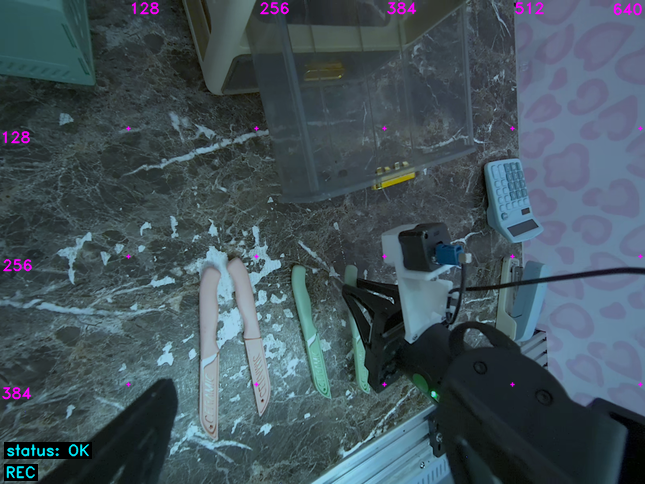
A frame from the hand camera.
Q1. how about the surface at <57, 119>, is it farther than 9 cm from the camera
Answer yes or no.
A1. Yes

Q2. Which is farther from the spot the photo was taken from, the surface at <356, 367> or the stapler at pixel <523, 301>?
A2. stapler at pixel <523, 301>

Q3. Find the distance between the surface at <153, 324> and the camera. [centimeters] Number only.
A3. 25.0

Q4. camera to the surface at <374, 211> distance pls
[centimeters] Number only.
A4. 39.1

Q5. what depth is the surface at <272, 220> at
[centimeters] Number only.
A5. 31.0

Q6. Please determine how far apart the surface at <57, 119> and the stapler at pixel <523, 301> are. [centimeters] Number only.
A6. 71.6

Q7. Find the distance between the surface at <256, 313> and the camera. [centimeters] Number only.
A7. 29.6

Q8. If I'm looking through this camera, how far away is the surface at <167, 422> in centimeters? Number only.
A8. 8.6

